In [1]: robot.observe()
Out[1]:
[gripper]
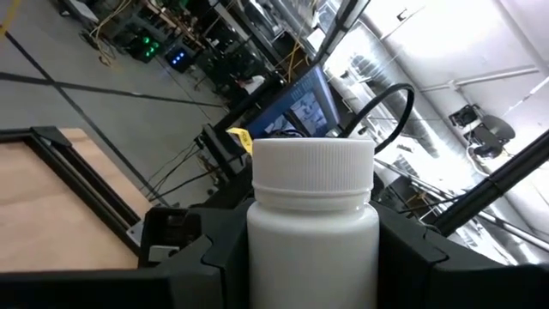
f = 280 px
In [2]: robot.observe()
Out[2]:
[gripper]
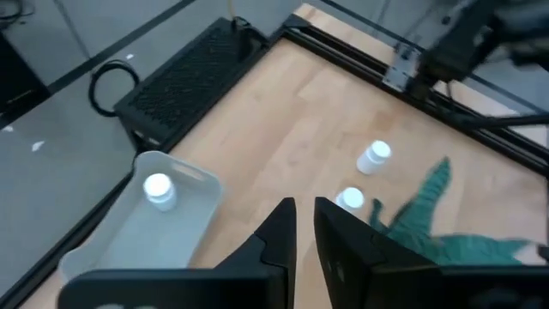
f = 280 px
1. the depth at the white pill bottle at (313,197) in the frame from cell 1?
roughly 0.071 m
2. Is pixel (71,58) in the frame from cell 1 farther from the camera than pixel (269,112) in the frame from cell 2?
yes
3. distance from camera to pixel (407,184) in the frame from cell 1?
roughly 4.404 m
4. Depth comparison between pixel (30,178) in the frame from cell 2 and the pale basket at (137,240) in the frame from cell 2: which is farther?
pixel (30,178) in the frame from cell 2
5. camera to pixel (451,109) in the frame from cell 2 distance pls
roughly 0.681 m
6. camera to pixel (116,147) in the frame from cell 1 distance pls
roughly 2.402 m
